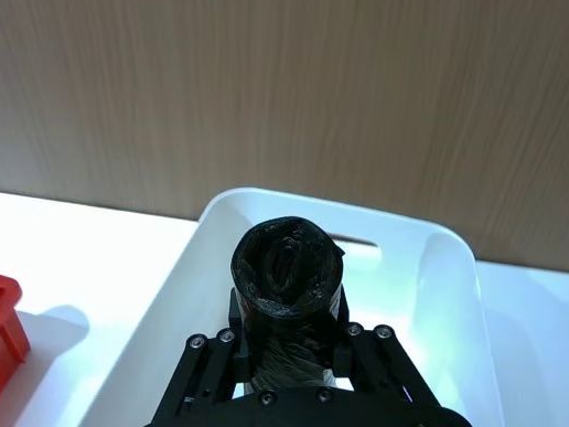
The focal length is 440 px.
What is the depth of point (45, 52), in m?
0.390
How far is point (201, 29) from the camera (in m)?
0.352
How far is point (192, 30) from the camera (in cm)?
35.4
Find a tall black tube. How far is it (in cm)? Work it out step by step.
Pixel: (287, 264)
Edge pixels: (239, 306), (339, 298)
Span in pixels = √((339 - 239)² + (306 - 298)²) = 100 px
True span ≈ 3.1 cm
Depth = focal length × true span / span in pixels = 440 × 3.1 / 100 = 13.6 cm
